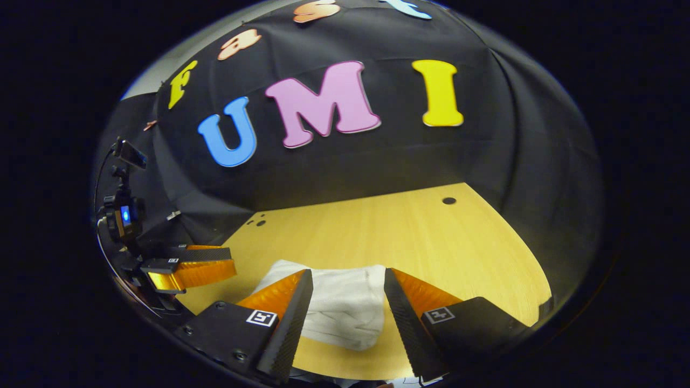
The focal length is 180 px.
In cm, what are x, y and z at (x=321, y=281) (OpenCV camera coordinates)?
(-6.3, 24.5, 40.0)

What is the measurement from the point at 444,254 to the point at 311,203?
0.638m

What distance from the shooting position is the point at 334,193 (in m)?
0.766

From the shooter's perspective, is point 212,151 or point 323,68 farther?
point 212,151

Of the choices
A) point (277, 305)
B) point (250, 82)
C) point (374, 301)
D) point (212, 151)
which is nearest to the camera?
point (277, 305)

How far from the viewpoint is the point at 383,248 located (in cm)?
46.7

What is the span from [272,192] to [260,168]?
0.476ft

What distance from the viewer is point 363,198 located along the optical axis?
0.807 m

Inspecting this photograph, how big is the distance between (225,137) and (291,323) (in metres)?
0.805

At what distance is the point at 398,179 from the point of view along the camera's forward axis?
68.9cm

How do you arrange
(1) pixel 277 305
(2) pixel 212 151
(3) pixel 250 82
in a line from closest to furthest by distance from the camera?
(1) pixel 277 305
(3) pixel 250 82
(2) pixel 212 151

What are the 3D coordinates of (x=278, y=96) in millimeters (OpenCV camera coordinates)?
(-239, -410, 481)

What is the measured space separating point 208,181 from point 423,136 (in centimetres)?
109.1

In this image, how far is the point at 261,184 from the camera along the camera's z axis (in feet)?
2.442

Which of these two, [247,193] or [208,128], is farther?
[247,193]

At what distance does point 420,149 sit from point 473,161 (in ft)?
0.886

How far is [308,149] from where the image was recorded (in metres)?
0.627

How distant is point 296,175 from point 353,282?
1.730 ft

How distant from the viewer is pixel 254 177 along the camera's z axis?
2.362ft

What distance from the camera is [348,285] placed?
0.371m

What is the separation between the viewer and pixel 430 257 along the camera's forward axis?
374mm

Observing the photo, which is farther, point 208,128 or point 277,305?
point 208,128

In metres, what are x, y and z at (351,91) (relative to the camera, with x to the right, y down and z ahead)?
(0.019, -0.399, 0.468)
